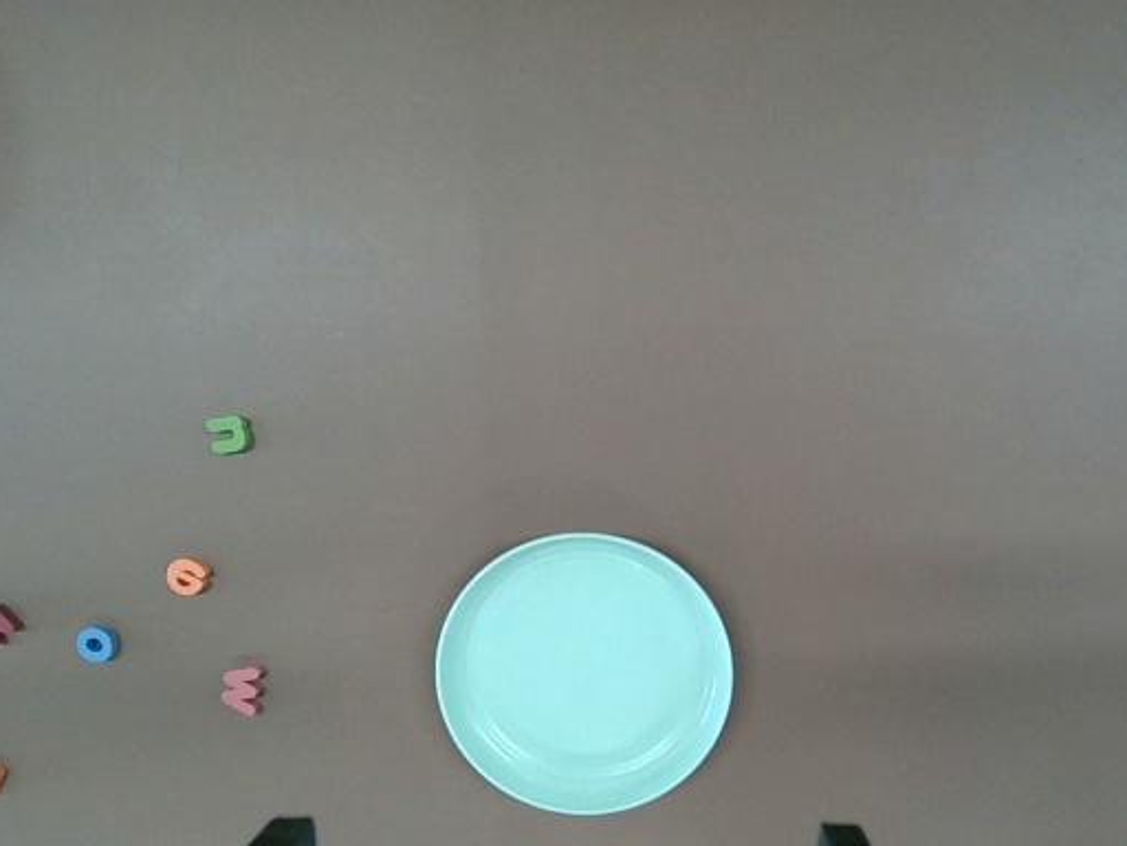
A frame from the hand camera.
**Question:** Tell me the width of the blue plate in the real world.
[A] 28.9 centimetres
[B] 42.4 centimetres
[C] 13.5 centimetres
[D] 19.7 centimetres
**Answer:** D

